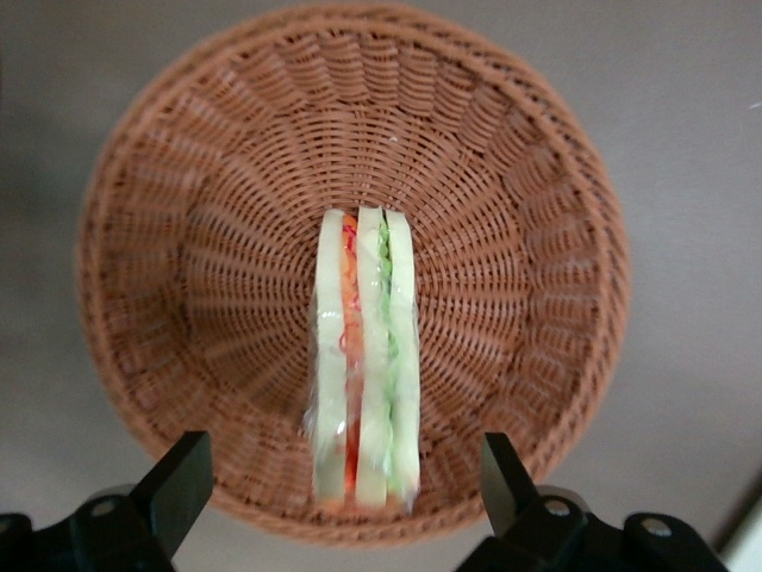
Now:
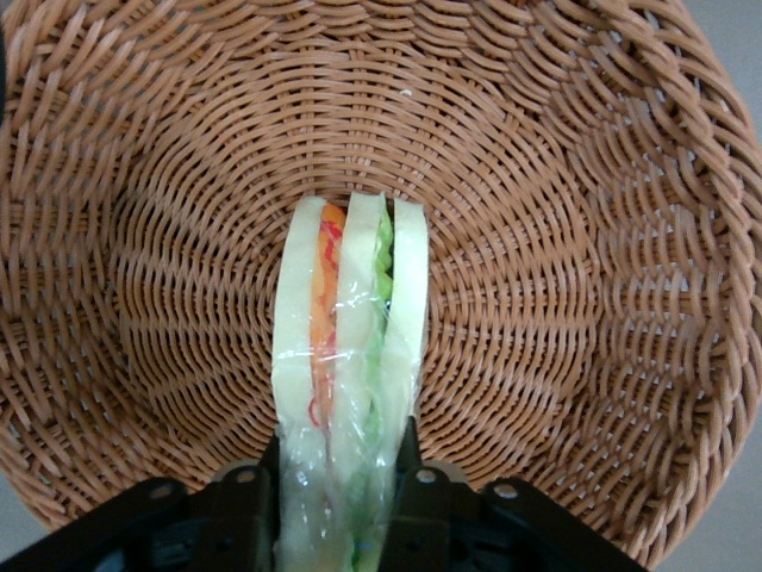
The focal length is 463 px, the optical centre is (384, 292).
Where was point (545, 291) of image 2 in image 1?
[490, 273]
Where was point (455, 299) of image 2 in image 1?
[428, 279]
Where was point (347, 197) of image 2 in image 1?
[355, 209]
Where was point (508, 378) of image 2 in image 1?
[467, 335]
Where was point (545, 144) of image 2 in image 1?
[487, 173]
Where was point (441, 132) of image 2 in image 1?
[417, 166]
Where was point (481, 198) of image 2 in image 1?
[445, 209]
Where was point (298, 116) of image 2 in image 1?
[320, 154]
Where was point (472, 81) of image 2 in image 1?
[437, 131]
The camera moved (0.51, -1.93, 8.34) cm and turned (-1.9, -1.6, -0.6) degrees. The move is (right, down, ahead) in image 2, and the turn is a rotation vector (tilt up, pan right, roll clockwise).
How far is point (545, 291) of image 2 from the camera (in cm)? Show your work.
In image 1: (490, 273)
Lens distortion: small
Without the rotation = (490, 273) rotated by (1.9, 1.6, 0.6) degrees = (504, 259)
Shift in x = 504 - 545 = -41 px
Pixels from centre = 504 - 384 = 120 px
Depth = (focal length * move right - pixels from centre * move ahead) / shift = (463 * 0.51 - 120 * 8.34) / (-41) = (236.13 - 1000.8) / (-41) = -764.67 / (-41) = 18.7 cm
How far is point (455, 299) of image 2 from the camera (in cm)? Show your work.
In image 1: (428, 279)
Lens distortion: small
Without the rotation = (428, 279) rotated by (1.9, 1.6, 0.6) degrees = (441, 264)
Shift in y = 264 - 299 = -35 px
Pixels from centre = 264 - 292 = -28 px
Depth = (focal length * move down - pixels from centre * move ahead) / shift = (463 * (-1.93) - (-28) * 8.34) / (-35) = (-893.59 - (-233.52)) / (-35) = -660.07 / (-35) = 18.9 cm
